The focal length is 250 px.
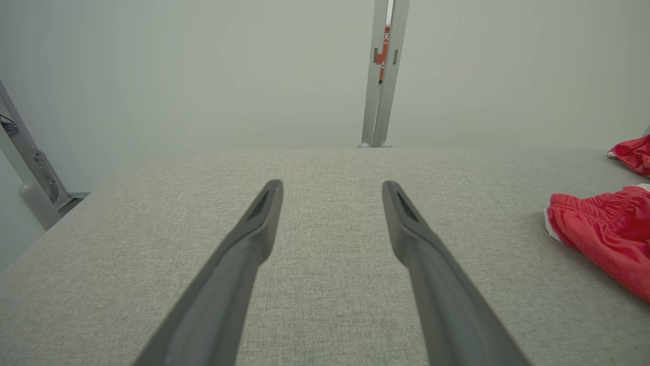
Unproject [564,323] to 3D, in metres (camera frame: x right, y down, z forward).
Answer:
(0.187, 0.116, 0.182)

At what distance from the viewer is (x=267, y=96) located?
0.667 metres

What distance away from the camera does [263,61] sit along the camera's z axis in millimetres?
622

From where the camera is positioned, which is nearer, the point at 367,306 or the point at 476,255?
the point at 367,306

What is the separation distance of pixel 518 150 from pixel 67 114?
3.586 ft

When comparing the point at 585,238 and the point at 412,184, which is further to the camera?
the point at 412,184

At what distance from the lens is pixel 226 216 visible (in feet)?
0.905

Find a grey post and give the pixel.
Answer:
(371, 101)

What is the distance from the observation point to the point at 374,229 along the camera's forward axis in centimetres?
25.8

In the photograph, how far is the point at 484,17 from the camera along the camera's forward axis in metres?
0.596

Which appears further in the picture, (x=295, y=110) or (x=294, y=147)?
(x=294, y=147)

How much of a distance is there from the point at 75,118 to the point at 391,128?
896 mm

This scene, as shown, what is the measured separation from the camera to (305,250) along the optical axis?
235 millimetres

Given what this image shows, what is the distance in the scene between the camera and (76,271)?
218 mm

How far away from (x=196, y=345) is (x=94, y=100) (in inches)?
33.91

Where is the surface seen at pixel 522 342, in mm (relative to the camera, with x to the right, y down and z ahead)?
(144, 122, 172)

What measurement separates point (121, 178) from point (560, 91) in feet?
3.600

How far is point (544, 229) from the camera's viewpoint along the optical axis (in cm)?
26.3

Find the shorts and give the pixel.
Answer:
(605,234)
